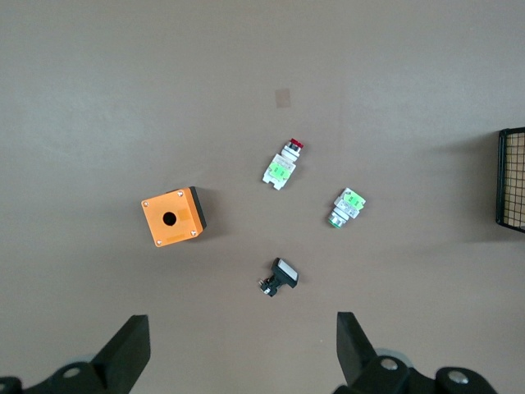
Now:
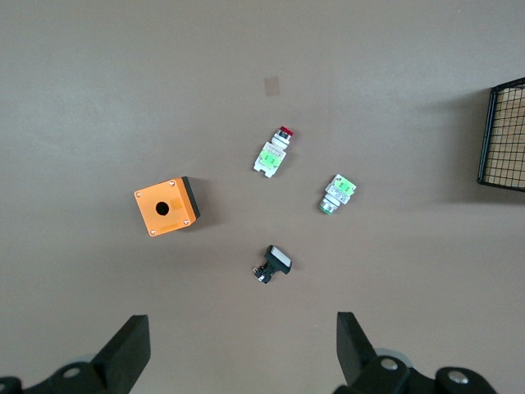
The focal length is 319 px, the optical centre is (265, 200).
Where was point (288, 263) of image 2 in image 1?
[295, 277]
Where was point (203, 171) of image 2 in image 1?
[211, 182]
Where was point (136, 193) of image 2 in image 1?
[143, 202]
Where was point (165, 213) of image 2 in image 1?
[172, 224]
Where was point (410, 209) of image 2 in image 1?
[419, 225]
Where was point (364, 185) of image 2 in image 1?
[374, 200]
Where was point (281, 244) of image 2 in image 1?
[288, 257]
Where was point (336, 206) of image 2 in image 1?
[345, 220]
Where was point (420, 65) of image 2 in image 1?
[432, 81]
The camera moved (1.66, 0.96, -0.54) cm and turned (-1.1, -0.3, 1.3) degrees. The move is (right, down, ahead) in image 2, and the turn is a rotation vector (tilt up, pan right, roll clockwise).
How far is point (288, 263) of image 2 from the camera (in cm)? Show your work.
Match in image 1: (295, 277)
Lens distortion: small
With the camera's turn undone = (295, 277) rotated by (1.1, 0.3, -1.3) degrees = (298, 270)
Disparity in x = 298 - 288 = 10 px
Pixels from centre = 298 - 265 = 33 px
Depth = (focal length * move right - pixels from centre * move ahead) / disparity = (319 * 1.66 - 33 * (-0.54)) / 10 = (529.54 - (-17.82)) / 10 = 547.36 / 10 = 54.7 cm
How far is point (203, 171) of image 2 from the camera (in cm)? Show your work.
Match in image 1: (211, 182)
Lens distortion: small
With the camera's turn undone = (211, 182) rotated by (1.1, 0.3, -1.3) degrees = (212, 177)
Disparity in x = 212 - 203 = 9 px, too small to triangulate
Estimated depth ≈ 54.7 cm
